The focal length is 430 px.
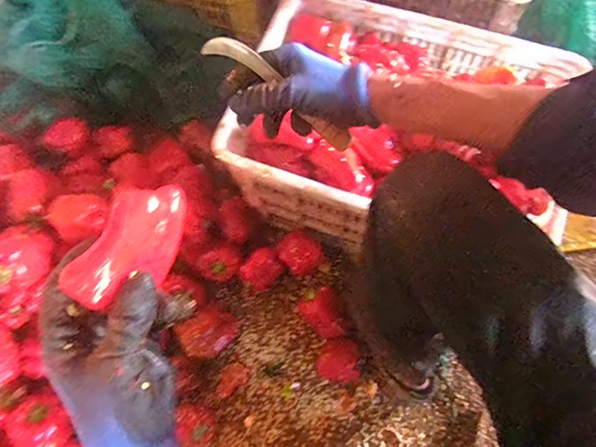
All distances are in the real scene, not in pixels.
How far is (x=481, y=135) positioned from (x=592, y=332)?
0.201m

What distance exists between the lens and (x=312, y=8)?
768mm

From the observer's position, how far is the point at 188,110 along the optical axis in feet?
3.286

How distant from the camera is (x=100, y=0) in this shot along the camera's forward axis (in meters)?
0.933

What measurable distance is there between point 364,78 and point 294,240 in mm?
481

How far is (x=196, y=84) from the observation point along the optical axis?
0.983 meters

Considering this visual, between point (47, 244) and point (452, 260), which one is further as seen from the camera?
point (47, 244)

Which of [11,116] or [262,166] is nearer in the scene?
[262,166]

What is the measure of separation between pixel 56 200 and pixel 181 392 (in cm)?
40.9

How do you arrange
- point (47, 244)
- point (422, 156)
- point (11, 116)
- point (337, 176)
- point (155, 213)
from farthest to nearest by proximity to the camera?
point (11, 116)
point (47, 244)
point (337, 176)
point (422, 156)
point (155, 213)

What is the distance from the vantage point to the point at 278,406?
31.54 inches

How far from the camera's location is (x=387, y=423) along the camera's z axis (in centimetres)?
77.5

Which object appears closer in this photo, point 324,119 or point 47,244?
point 324,119

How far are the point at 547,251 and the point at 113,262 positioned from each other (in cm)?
36.4

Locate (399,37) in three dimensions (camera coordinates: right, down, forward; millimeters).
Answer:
(185, -337, 761)

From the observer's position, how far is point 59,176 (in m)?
0.918

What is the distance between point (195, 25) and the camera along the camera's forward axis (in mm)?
1047

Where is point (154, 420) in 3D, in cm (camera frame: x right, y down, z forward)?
(-9.9, 13.7, 30.2)

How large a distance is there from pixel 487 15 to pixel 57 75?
90.3cm

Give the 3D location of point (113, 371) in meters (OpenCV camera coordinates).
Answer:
(-0.120, 0.096, 0.284)

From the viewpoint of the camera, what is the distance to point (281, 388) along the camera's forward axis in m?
0.812

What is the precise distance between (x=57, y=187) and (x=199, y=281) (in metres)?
0.334

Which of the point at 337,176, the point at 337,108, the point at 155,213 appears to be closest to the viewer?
the point at 155,213
